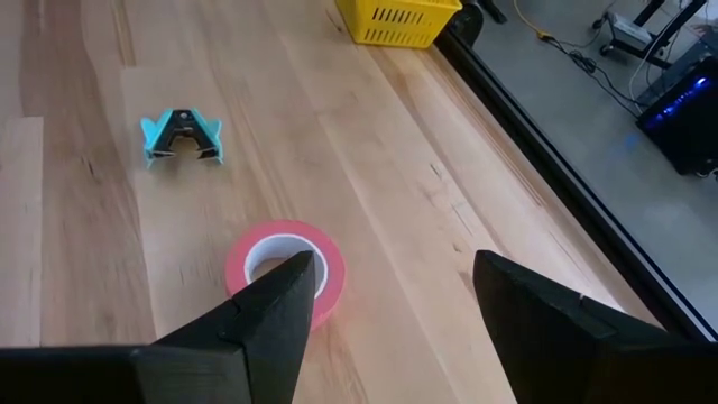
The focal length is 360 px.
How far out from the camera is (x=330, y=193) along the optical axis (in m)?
0.26

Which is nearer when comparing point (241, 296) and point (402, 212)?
point (241, 296)

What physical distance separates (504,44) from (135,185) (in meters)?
2.79

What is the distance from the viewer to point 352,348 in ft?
0.65

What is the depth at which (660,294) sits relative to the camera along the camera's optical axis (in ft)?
0.88

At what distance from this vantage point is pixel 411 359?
203 mm

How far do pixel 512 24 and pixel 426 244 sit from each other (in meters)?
3.08

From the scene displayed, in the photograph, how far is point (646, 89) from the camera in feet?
8.31

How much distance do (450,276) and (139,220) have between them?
193mm

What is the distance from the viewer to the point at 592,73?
267.2 centimetres

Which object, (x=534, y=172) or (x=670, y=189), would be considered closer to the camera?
(x=534, y=172)

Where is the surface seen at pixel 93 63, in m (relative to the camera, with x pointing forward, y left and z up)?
(0.265, 0.202, 0.102)

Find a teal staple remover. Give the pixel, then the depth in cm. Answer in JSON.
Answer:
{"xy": [181, 130], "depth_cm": 23.4}

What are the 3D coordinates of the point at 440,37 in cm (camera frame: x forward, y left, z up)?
(42.3, -8.5, 19.2)

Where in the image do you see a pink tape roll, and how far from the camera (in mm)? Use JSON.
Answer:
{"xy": [328, 249], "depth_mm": 208}

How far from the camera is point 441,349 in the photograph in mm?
212

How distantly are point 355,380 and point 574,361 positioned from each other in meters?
0.15

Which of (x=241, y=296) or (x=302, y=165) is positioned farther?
(x=302, y=165)

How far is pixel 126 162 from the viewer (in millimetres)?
225
